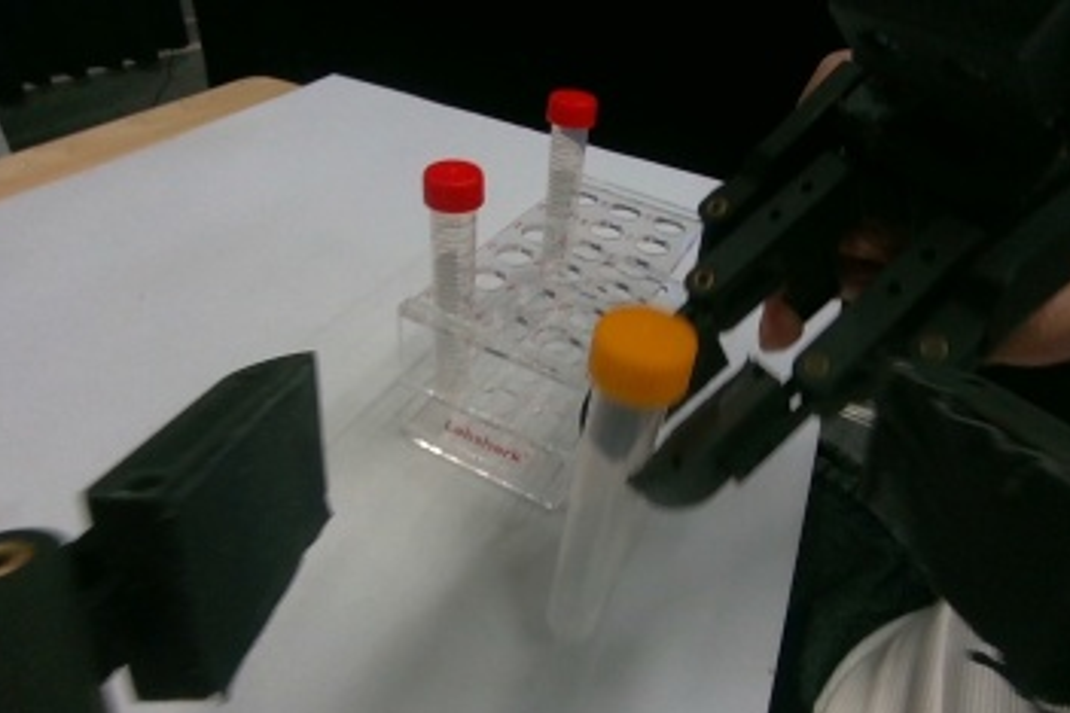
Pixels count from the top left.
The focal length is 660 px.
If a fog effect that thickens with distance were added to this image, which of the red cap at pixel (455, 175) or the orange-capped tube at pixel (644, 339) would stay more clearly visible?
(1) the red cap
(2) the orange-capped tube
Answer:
(2)
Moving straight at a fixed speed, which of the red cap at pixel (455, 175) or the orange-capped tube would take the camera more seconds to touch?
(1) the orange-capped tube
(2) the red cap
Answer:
(2)
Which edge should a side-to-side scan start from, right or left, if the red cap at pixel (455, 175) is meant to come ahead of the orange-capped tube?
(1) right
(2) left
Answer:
(2)
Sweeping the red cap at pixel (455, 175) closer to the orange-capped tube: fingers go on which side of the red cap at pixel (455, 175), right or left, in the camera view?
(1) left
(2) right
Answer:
(1)
